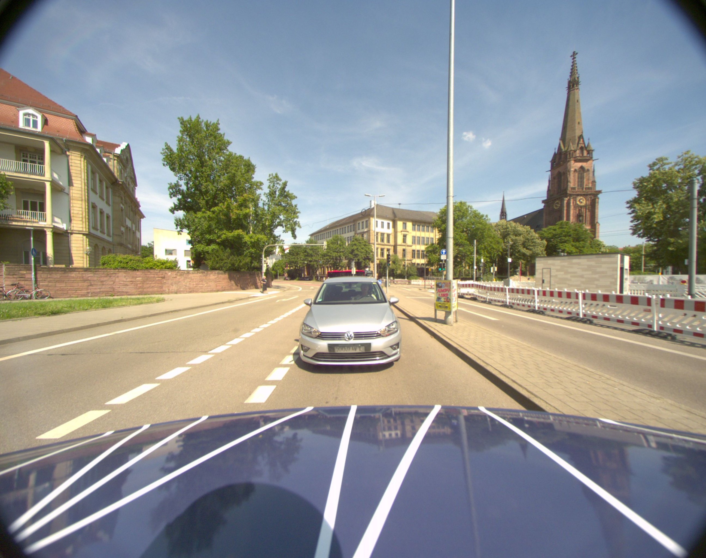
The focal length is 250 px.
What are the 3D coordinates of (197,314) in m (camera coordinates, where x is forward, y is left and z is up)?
(12.21, 7.71, -1.62)

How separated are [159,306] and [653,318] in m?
24.6

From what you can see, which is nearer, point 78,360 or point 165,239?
point 78,360

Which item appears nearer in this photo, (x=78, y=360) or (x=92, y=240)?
(x=78, y=360)

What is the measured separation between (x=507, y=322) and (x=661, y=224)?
49813 mm

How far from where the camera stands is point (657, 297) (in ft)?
50.6

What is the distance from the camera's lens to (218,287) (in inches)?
1053

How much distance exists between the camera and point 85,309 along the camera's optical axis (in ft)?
37.8

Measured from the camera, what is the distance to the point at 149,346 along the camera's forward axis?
21.4 ft

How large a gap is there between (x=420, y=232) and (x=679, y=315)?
7612 centimetres

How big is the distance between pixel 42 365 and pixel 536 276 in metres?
21.4

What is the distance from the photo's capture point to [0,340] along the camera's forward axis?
6856 millimetres

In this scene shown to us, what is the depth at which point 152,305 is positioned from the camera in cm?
1448

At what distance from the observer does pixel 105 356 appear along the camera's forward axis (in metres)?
5.60

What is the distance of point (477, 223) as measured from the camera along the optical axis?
5658 cm

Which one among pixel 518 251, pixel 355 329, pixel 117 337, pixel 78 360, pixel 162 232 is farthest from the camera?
pixel 162 232

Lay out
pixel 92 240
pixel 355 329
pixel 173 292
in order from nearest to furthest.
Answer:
pixel 355 329, pixel 173 292, pixel 92 240

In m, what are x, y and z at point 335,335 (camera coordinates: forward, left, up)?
(3.99, 0.30, -0.86)

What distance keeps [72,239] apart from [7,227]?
423cm

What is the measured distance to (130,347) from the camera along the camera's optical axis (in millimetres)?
6381

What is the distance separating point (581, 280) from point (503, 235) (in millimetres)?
60664

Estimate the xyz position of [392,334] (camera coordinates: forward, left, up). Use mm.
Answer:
(4329, -674, -914)

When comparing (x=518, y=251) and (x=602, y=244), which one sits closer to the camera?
(x=518, y=251)
